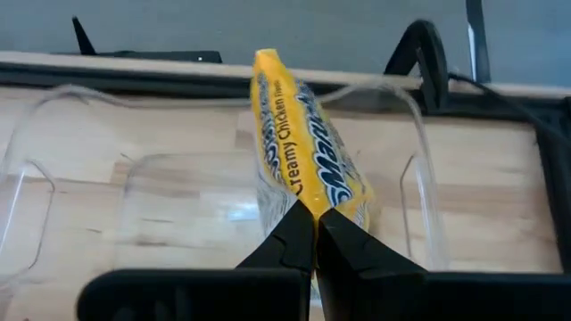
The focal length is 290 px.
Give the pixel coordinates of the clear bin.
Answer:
(81,191)

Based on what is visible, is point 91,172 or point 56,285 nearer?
point 56,285

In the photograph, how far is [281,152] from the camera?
12.0 cm

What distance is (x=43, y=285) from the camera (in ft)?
0.832

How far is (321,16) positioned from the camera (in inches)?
55.14

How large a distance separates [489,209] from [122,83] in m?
0.380

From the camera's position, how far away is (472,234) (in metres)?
0.259

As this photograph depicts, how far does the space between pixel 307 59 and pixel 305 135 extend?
1.297 meters

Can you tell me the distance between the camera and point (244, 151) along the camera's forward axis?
0.942 ft

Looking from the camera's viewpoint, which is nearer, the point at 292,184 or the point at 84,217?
the point at 292,184

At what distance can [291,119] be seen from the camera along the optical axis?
0.414 ft

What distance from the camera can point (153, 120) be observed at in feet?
0.980

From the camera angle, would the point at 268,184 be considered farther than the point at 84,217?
No

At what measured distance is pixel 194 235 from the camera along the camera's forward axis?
0.866ft

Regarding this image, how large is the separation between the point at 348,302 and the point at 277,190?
2.36 inches

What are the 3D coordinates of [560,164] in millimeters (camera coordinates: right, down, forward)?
(253, 2, 264)

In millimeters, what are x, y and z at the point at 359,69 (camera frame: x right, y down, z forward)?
(341, -421, 1310)

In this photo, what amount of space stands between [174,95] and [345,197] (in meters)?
0.256
